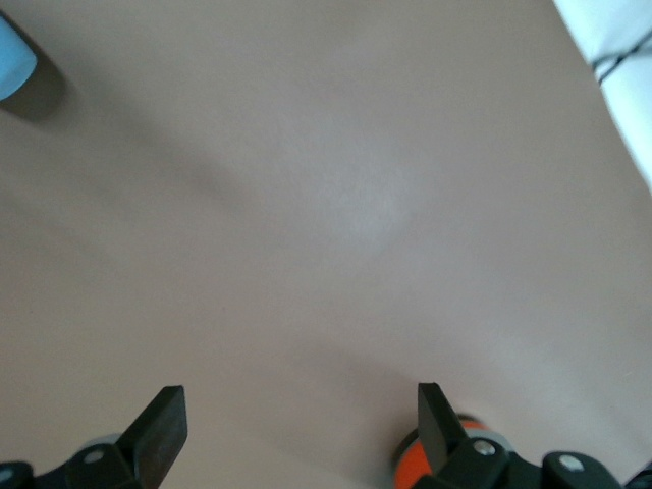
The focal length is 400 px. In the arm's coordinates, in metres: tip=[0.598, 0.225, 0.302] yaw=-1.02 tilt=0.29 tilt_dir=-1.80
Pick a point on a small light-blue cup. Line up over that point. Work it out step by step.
Small light-blue cup: pixel (18, 60)
Spot straight below the gripper: (260, 218)
Gap right in the picture ≈ -0.184 m
Gap up in the picture ≈ 0.154 m
Picture right, in the arm's axes = (cos(yaw), sin(yaw)) = (cos(-1.02), sin(-1.02)) = (0.523, -0.852)
Picture up, in the arm's axes = (-sin(yaw), cos(yaw)) = (0.852, 0.523)
Move = gap right × picture right + gap up × picture up = -0.184 × (0.523, -0.852) + 0.154 × (0.852, 0.523) = (0.035, 0.237) m
New position = tip + move = (0.598, 0.225) + (0.035, 0.237) = (0.633, 0.462) m
Length of the move = √(0.035² + 0.237²) = 0.240 m
Lined up already (within 0.02 m)? 0.240 ≥ 0.02, so no
